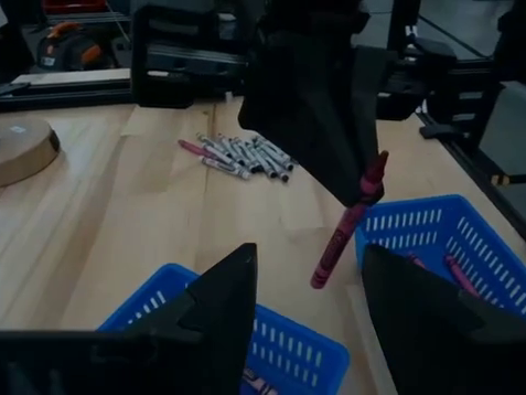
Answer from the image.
In this image, the farther of the blue tray @ (x=297, y=358) and the central blue basket @ (x=431, y=227) from the gripper's fingertips is the central blue basket.
From the jaws, the crayon @ (x=455, y=269) is off to the right as seen in the photo.
The way the blue tray @ (x=297, y=358) must go, vertically in the frame, to land at the crayon @ (x=455, y=269) is up.
